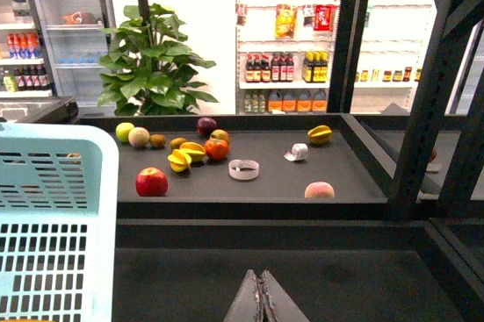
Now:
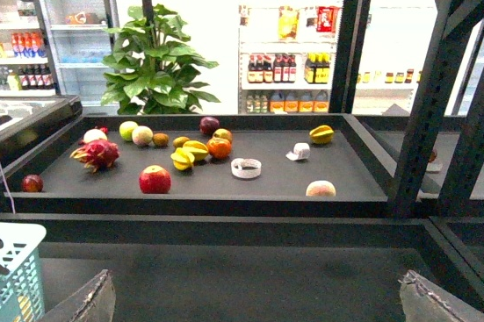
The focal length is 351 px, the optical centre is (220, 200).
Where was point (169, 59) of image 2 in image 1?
[165, 59]
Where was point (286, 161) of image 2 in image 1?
[284, 162]
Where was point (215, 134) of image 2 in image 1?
[212, 135]
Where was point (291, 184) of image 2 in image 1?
[289, 186]
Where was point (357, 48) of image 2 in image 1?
[354, 47]
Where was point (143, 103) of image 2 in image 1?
[140, 104]
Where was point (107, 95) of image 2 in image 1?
[104, 95]
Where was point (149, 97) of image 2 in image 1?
[146, 98]
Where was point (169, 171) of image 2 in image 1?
[165, 173]
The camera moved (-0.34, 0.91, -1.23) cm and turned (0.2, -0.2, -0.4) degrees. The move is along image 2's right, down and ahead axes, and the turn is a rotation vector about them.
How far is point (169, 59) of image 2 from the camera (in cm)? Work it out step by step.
In image 1: (165, 59)
Lens distortion: small
Corrected for the turn = (165, 59) rotated by (-0.2, 0.2, 0.4) degrees = (167, 60)
Shift in x = 167 - 169 = -2 px, too small to triangulate
Depth by eye ≈ 210.5 cm
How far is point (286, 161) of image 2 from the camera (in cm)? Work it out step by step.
In image 1: (284, 162)
Lens distortion: small
Corrected for the turn = (284, 162) rotated by (-0.2, 0.2, 0.4) degrees = (286, 164)
Shift in y = 164 - 161 = 3 px, too small to triangulate
Depth by eye ≈ 121.5 cm
